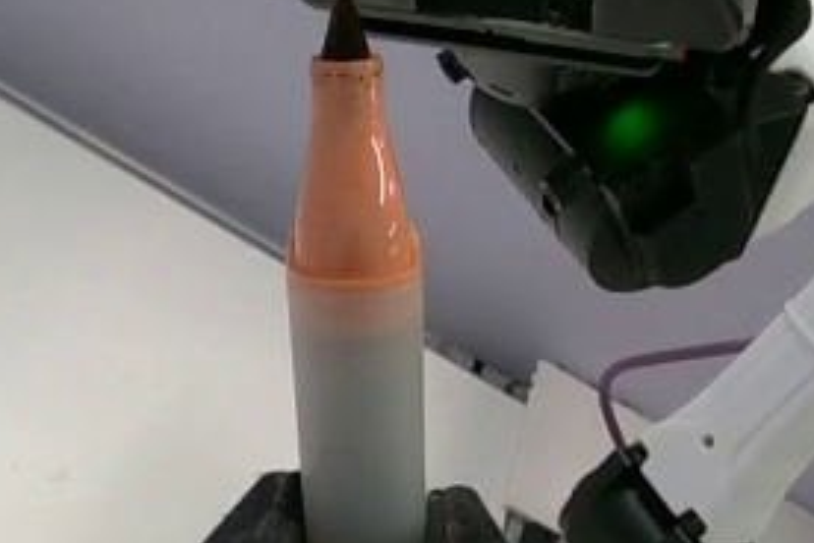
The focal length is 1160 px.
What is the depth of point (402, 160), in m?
0.850
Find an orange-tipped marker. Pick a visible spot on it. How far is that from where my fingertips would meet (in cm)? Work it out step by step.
Where the fingertips would meet: at (370, 502), depth ≈ 14.9 cm
Orange-tipped marker: at (358, 331), depth ≈ 12.5 cm
Forward = object depth - fingertip depth = 12.5 - 14.9 = -2.4 cm
Right of the fingertips ≈ 0.0 cm
Down from the fingertips ≈ -2.1 cm
Distance = √(forward² + right² + down²) = √((-2.4)² + 0.0² + (-2.1)²) = 3.2 cm
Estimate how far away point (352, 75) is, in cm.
11.9
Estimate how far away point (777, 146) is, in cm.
31.7
